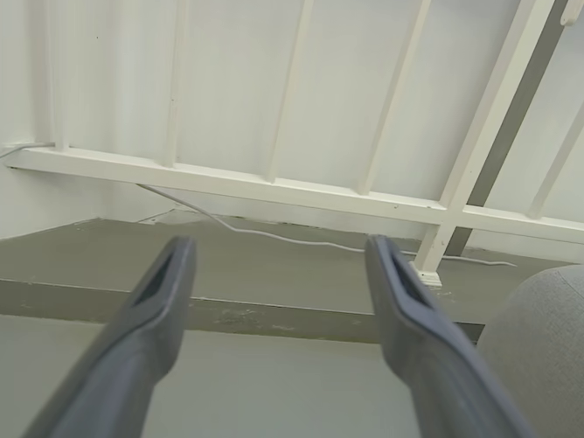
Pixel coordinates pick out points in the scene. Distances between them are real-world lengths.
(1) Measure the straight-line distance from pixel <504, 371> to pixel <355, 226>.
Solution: 551 millimetres
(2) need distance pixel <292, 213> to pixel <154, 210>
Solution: 335 millimetres
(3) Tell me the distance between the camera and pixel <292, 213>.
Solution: 1073 millimetres
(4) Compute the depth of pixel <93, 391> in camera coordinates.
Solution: 69 millimetres
